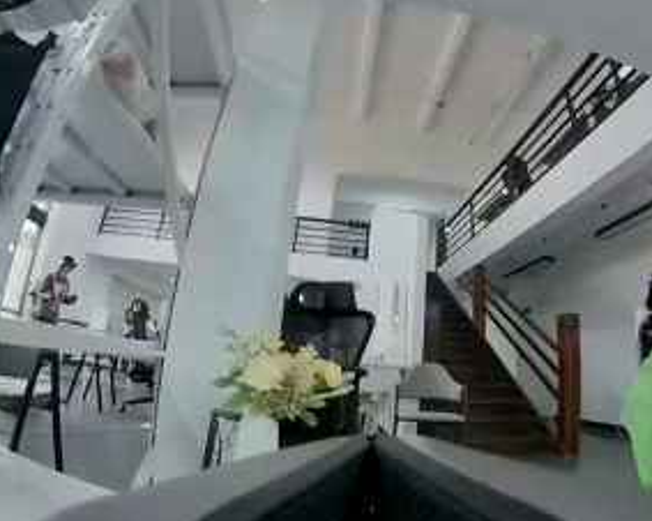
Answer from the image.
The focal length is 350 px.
is pixel <574, 342> further away than 4.5 ft from cam
(yes/no)

Yes

Find out if pixel <404, 144> is farther than 10 ft from the camera
(yes/no)

Yes

How far from the camera would you say pixel <330, 137> is? Roughly is fine.

Approximately 20 ft

What's the z-distance of pixel <620, 160> from the camera? Roughly is fine.

Approximately 7 ft

